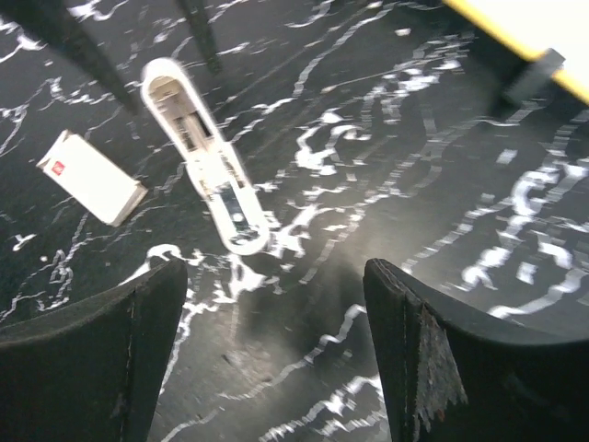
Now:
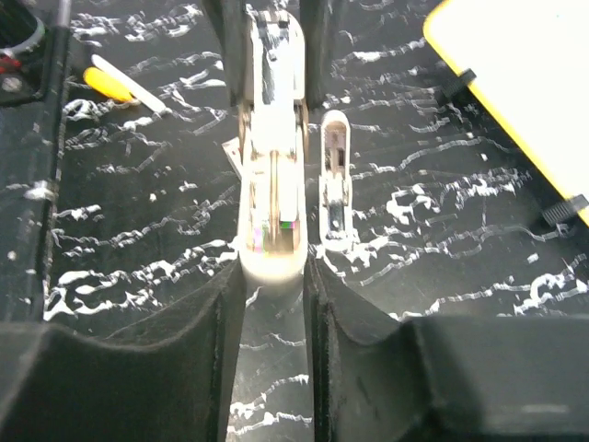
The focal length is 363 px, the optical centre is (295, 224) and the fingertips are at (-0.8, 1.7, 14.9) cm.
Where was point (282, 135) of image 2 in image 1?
out of view
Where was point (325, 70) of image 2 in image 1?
out of view
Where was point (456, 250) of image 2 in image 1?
[408, 185]
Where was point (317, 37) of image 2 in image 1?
out of view
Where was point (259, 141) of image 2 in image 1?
out of view
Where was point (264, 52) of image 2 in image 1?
out of view
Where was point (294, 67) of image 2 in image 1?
out of view
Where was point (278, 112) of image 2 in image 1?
out of view
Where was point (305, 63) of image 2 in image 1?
out of view
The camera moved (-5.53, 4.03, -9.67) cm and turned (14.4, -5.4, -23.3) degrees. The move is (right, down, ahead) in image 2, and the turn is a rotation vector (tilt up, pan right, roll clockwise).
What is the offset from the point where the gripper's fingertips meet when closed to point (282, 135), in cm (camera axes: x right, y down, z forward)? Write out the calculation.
Same point in image 1: out of view, so can't triangulate
Depth ~ 13.9 cm
Right of the camera = (x - centre x) * depth / focal length = (282 - 295) * 13.9 / 363 = -0.5 cm
Down from the camera = (y - centre y) * depth / focal length = (135 - 224) * 13.9 / 363 = -3.4 cm
From the fingertips = (right, down, depth) - fingertips = (-0.5, -3.4, 13.9) - (-0.8, 1.7, 14.9) = (0.3, -5.1, -1.0) cm
Would the fingertips close on that exact spot? no
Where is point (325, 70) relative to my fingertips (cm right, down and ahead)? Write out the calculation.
Same point in image 1: out of view, so can't triangulate
Depth ~ 14.6 cm
Right of the camera = (x - centre x) * depth / focal length = (325 - 295) * 14.6 / 363 = 1.2 cm
Down from the camera = (y - centre y) * depth / focal length = (70 - 224) * 14.6 / 363 = -6.2 cm
From the fingertips = (right, down, depth) - fingertips = (1.2, -6.2, 14.6) - (-0.8, 1.7, 14.9) = (2.0, -7.9, -0.3) cm
Would the fingertips close on that exact spot? no
